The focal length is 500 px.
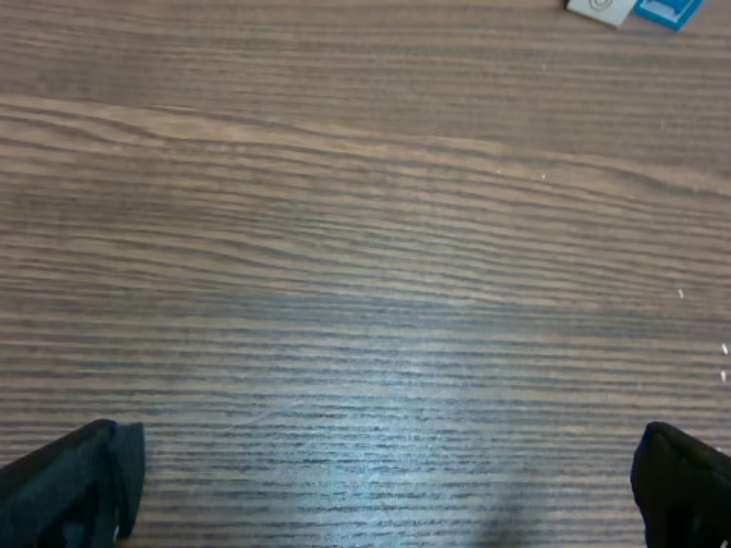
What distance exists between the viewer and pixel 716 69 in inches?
10.19

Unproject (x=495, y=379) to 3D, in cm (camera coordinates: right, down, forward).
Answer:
(3.8, 3.1, 14.5)

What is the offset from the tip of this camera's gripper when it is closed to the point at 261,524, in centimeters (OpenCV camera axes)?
(-2.5, 2.5, 2.1)

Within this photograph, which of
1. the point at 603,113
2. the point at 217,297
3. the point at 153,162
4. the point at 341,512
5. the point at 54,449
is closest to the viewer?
the point at 54,449

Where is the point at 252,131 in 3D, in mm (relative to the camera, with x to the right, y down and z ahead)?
(-41, -51, 178)

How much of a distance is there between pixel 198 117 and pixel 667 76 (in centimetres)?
22.7

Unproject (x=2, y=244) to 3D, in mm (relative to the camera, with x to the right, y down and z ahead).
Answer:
(-103, -8, 139)

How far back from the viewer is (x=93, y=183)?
155 millimetres

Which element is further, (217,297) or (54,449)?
(217,297)

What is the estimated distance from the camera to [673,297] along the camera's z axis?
17.3 centimetres

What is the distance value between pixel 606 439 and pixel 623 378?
0.022m

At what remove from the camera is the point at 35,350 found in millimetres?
126

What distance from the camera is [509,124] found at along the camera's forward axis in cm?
20.5

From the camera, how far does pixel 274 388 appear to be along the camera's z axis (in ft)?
0.435

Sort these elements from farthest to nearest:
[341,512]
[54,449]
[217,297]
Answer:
[217,297]
[341,512]
[54,449]

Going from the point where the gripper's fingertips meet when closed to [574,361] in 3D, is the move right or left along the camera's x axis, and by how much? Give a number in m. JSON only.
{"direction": "right", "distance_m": 0.065}

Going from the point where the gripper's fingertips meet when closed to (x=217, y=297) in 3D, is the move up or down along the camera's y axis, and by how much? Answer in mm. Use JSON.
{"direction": "up", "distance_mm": 27}

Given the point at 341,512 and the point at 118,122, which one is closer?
the point at 341,512

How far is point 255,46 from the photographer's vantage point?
20.2 centimetres

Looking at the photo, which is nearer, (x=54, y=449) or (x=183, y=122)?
(x=54, y=449)

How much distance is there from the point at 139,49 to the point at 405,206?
120 mm

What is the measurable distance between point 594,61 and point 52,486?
0.883 feet

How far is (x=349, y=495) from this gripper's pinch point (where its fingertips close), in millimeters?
35

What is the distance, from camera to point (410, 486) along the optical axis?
12.6cm

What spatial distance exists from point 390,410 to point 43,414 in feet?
0.283

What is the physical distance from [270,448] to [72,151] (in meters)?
0.115

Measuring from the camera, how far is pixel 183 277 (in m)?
0.144
